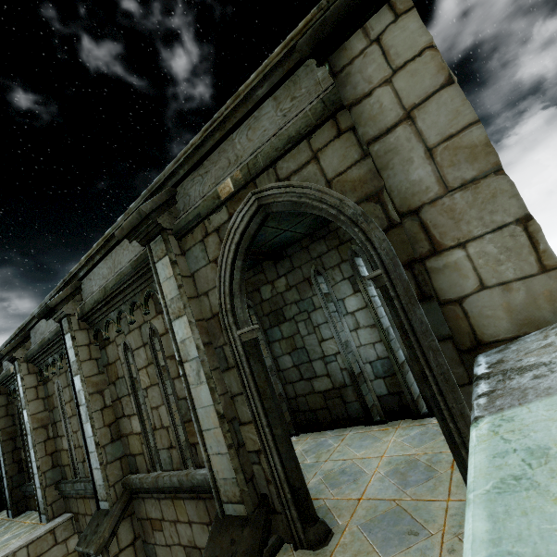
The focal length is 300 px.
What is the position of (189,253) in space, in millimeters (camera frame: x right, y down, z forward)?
(-1303, -367, 4286)

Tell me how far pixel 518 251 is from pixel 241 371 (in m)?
3.00

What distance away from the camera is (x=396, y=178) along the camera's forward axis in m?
2.35

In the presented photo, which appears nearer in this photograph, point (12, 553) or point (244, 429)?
point (244, 429)

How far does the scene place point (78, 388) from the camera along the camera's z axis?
6.07m

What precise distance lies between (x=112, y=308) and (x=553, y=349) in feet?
20.9

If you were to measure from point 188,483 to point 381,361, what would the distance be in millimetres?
4086

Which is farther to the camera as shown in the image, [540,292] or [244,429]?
[244,429]

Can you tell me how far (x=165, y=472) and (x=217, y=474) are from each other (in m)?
1.97

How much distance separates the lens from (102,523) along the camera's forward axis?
5299mm

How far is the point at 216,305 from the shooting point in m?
4.00

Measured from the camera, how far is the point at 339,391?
6.55 metres

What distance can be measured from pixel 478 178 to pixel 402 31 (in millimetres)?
1289

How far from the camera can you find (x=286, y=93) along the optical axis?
3485 mm

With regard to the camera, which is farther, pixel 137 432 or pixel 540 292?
pixel 137 432

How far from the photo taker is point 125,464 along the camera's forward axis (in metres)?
5.83

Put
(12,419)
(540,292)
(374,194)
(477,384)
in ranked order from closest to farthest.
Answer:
(477,384), (540,292), (374,194), (12,419)

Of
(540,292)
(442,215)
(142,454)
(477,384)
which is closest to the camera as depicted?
(477,384)

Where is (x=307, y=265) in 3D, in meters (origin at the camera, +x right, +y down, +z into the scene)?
(0.67, -0.31, 6.91)

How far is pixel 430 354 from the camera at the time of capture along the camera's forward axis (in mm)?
2514

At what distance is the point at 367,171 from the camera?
2.83 meters

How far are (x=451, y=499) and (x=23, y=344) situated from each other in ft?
34.3

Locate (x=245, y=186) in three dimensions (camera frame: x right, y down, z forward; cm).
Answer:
(-41, -113, 365)
